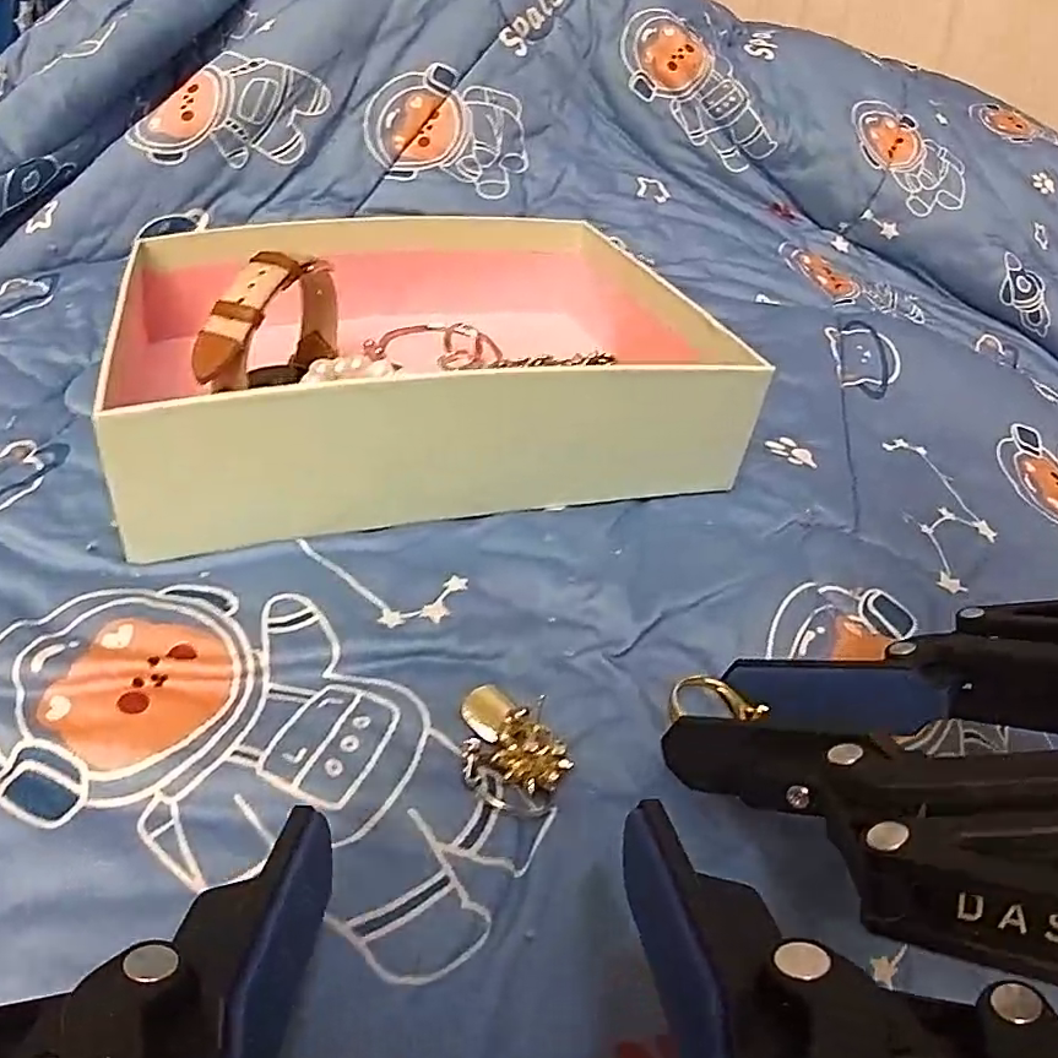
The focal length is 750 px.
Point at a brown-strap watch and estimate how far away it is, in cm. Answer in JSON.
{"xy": [221, 361], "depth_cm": 20.5}
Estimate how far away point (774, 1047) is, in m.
0.065
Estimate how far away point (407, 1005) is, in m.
0.116
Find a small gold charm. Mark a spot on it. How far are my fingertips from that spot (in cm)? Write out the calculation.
Where the fingertips would meet: pixel (479, 820), depth: about 13.1 cm
Small gold charm: pixel (506, 753), depth: about 16.0 cm
Ahead = object depth - fingertip depth = 16.0 - 13.1 = 2.9 cm
Right of the fingertips: about 0.6 cm
Down from the fingertips: about -0.7 cm
Total distance = sqrt(ahead^2 + right^2 + down^2) = sqrt(2.9^2 + 0.6^2 + (-0.7)^2) = 3.0 cm
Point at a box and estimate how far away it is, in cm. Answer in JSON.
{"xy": [207, 471], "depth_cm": 18.0}
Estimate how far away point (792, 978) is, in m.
0.070
